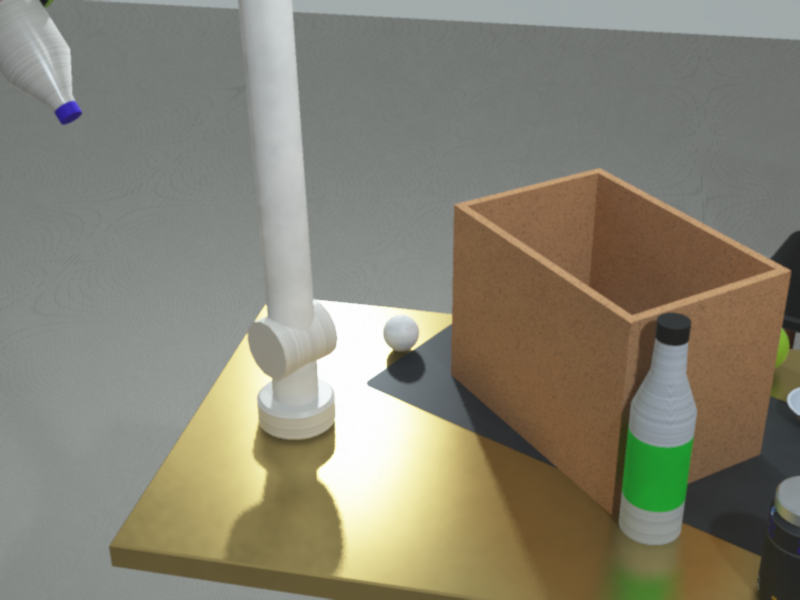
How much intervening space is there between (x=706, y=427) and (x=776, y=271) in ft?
0.56

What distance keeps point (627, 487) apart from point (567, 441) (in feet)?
0.34

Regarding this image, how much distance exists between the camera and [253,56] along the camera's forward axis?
1.14m

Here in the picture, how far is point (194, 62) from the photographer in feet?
17.21

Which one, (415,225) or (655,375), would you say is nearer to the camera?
(655,375)

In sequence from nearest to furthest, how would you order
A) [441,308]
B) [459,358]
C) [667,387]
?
[667,387]
[459,358]
[441,308]

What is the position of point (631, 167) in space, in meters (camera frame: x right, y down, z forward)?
(0.803, -0.459, 4.194)

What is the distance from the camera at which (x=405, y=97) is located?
4.84 metres

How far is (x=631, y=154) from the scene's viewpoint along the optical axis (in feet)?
14.10

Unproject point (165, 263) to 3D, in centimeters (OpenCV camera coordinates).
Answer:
(-69.4, -10.8, 357.7)

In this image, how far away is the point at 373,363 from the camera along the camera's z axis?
1.45m

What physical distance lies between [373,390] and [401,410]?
5.3 centimetres

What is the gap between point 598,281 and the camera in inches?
57.04

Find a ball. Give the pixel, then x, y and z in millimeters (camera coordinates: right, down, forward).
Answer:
(400,332), at (1, 39, 1446)

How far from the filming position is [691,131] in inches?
176.78

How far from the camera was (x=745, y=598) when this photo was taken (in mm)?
1097

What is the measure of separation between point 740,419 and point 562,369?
0.644 ft

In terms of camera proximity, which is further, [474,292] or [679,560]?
[474,292]
